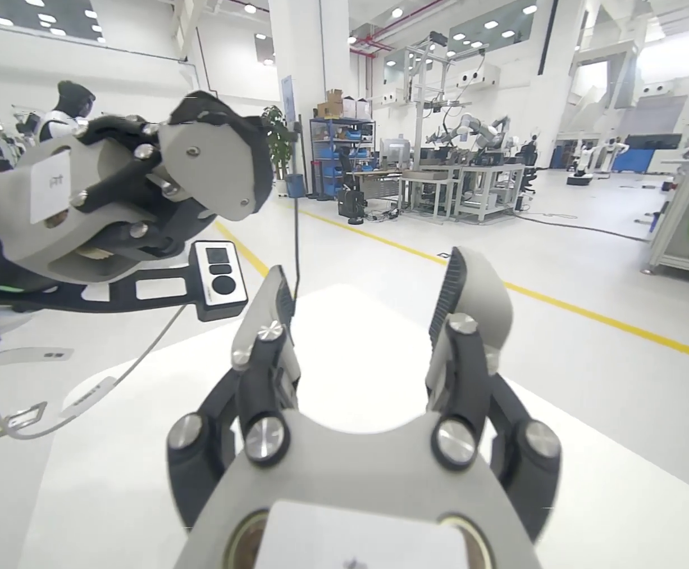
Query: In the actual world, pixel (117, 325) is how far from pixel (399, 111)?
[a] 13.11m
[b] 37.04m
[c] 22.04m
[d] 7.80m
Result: d
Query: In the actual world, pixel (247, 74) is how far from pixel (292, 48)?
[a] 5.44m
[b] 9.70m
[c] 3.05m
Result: c
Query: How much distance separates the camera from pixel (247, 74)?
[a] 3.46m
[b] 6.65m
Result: b
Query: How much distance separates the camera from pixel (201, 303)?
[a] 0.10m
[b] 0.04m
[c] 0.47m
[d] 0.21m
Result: d
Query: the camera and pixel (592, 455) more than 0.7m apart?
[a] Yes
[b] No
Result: b
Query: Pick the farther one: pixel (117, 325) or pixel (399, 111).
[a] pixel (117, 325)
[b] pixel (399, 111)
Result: b
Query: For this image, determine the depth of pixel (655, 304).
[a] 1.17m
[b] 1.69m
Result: b
